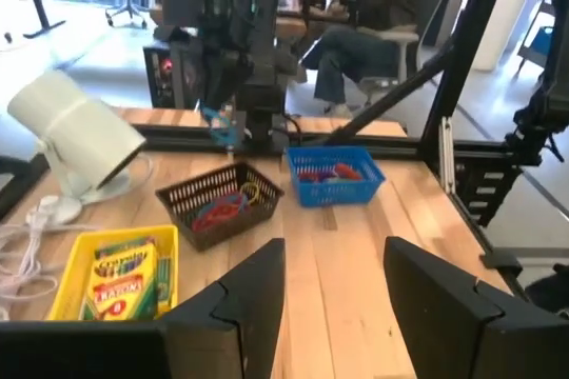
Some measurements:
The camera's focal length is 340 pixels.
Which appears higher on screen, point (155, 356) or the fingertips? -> the fingertips
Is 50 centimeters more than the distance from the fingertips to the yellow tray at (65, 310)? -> yes
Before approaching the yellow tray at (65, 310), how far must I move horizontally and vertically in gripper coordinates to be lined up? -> 25.9 centimeters to the left and 17.6 centimeters down
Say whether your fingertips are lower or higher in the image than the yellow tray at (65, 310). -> higher
